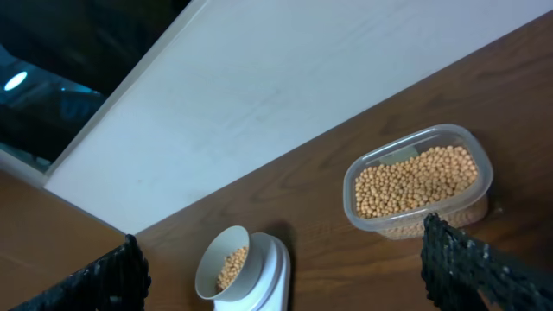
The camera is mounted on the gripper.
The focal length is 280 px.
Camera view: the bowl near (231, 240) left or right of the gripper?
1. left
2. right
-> 1.
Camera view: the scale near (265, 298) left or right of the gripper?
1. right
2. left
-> 2.
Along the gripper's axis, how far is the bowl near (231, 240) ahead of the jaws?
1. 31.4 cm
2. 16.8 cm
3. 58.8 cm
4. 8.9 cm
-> 1.
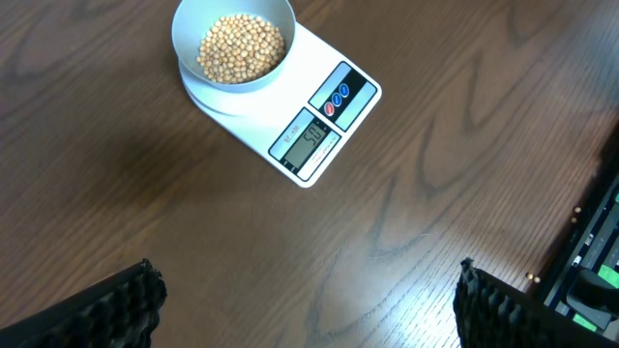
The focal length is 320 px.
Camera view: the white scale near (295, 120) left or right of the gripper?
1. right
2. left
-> 2.
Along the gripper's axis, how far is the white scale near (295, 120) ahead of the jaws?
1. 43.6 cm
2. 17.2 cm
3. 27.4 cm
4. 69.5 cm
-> 3.
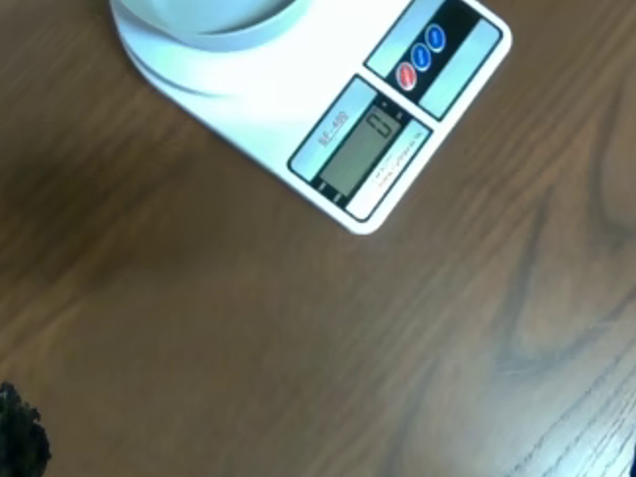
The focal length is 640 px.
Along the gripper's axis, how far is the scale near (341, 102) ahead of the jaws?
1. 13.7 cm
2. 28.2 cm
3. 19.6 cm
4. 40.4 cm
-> 2.
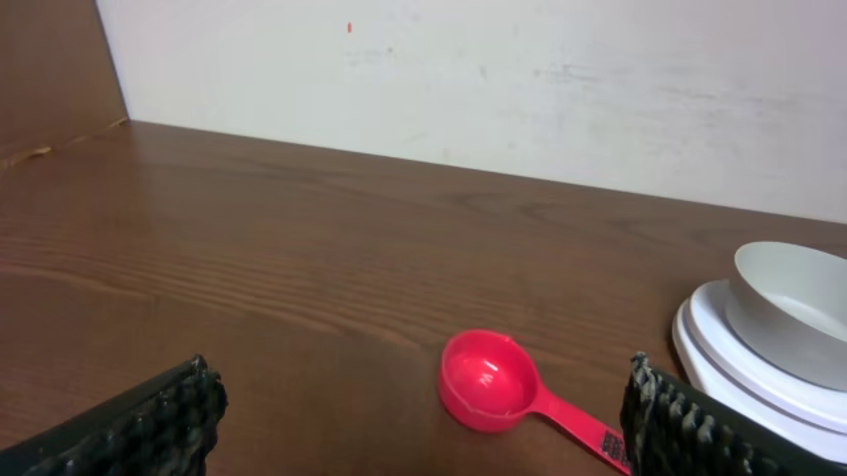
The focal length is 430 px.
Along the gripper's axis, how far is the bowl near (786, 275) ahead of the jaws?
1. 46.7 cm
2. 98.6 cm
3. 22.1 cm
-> 3.
